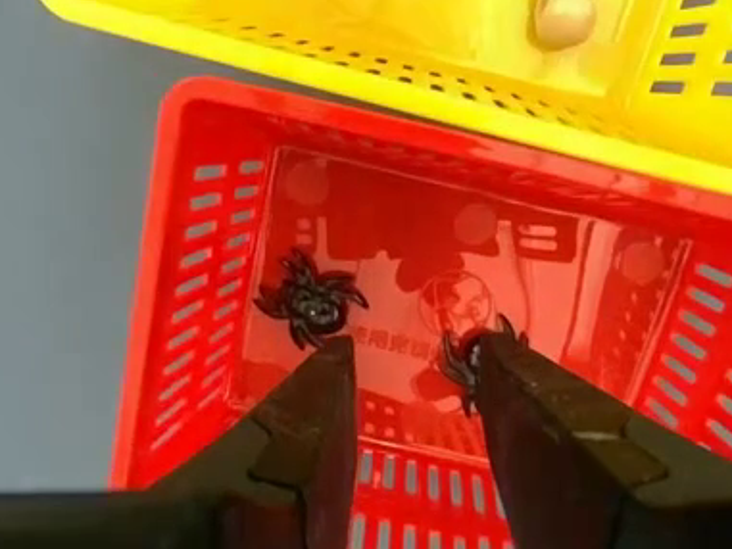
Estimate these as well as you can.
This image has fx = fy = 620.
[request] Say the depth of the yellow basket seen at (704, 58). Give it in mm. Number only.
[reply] 147
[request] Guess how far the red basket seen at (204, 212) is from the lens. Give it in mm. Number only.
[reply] 147
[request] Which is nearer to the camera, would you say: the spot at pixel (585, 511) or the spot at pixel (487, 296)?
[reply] spot at pixel (585, 511)
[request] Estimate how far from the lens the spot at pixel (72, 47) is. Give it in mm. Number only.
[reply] 183
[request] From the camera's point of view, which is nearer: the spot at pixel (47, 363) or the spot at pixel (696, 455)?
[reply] spot at pixel (696, 455)
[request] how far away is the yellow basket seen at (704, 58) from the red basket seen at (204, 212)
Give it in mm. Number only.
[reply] 124
